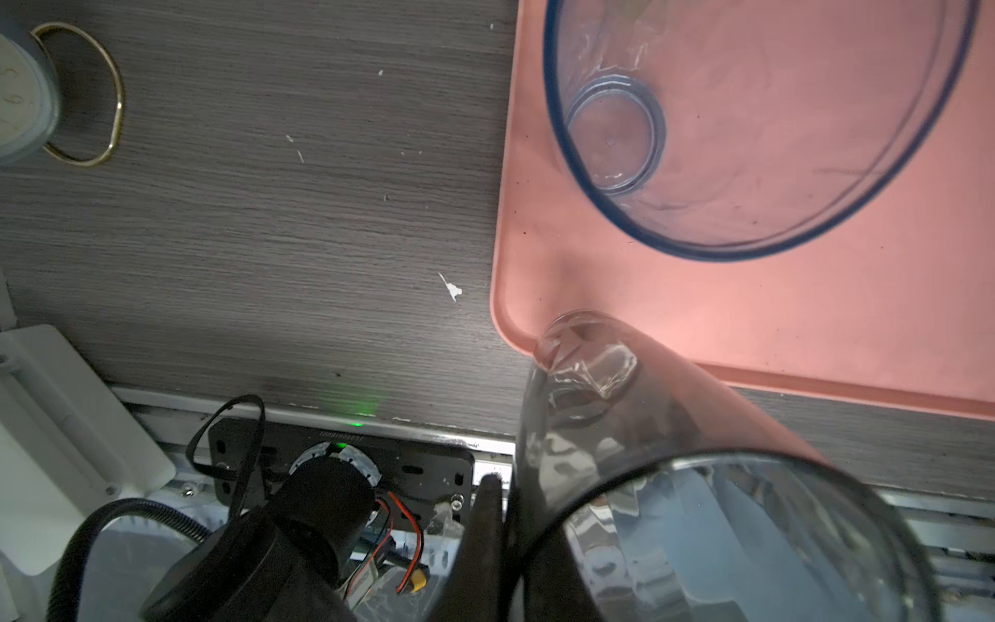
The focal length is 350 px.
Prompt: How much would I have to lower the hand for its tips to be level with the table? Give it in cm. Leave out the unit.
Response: 14.8

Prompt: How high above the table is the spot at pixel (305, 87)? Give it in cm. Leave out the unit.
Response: 0.0

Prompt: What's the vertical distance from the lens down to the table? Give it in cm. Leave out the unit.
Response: 22.5

